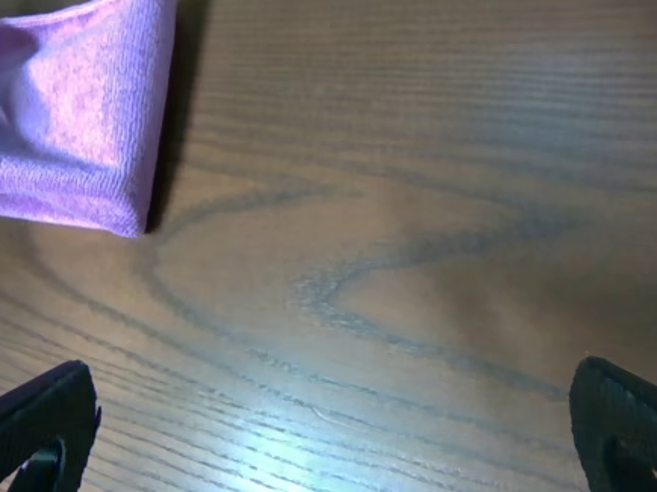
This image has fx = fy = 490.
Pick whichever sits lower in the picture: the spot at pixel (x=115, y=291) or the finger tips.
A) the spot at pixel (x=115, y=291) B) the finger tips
B

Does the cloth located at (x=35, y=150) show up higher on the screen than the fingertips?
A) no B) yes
B

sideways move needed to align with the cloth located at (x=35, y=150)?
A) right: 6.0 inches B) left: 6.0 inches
B

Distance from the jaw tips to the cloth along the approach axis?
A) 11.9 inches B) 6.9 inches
B

